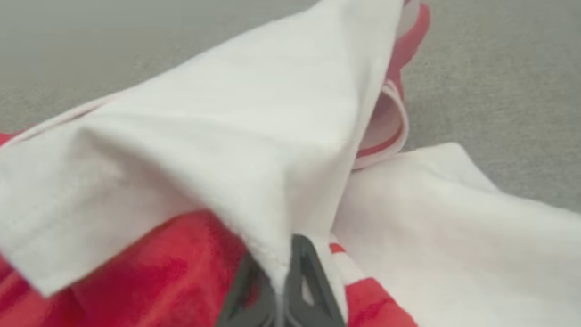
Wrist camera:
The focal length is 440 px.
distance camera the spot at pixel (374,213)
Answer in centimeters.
13.8 cm.
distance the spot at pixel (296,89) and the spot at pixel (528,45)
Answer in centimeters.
14.9 cm.
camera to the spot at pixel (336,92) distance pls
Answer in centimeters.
11.4 cm.
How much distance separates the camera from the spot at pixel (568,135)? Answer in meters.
0.158 m.
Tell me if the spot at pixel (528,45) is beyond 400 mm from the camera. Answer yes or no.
No.
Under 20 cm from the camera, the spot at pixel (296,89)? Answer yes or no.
Yes.
